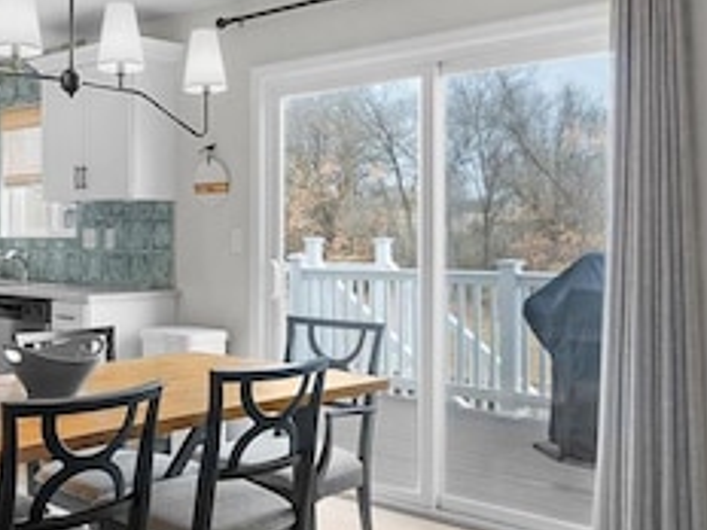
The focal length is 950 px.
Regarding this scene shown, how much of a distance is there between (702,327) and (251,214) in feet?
7.07

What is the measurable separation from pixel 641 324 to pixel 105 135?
2912 millimetres

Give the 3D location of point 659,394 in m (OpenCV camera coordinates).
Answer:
(0.99, 0.43, 3.42)

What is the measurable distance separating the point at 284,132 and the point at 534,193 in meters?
1.32

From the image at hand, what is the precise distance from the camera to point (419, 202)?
4229mm

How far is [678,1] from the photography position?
11.0 ft

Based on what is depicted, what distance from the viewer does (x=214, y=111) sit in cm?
492

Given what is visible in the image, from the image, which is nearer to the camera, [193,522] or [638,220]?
[193,522]

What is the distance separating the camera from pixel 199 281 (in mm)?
4994

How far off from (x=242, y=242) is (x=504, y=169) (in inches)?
55.6

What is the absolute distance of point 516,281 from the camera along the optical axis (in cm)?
406

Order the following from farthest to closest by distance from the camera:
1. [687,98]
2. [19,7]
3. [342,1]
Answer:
1. [342,1]
2. [687,98]
3. [19,7]

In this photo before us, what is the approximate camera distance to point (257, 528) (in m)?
2.63

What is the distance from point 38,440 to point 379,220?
2.52 metres

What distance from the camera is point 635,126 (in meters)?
3.43

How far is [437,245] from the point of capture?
4171mm

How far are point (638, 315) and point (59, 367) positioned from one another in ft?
6.60

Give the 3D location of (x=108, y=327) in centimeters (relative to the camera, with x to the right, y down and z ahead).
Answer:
(-128, 32, 479)

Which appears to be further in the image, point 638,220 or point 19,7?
point 638,220

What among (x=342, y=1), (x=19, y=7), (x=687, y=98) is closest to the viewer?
(x=19, y=7)

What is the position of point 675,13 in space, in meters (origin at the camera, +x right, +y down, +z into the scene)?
(1.04, -0.85, 3.36)

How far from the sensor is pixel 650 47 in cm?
340
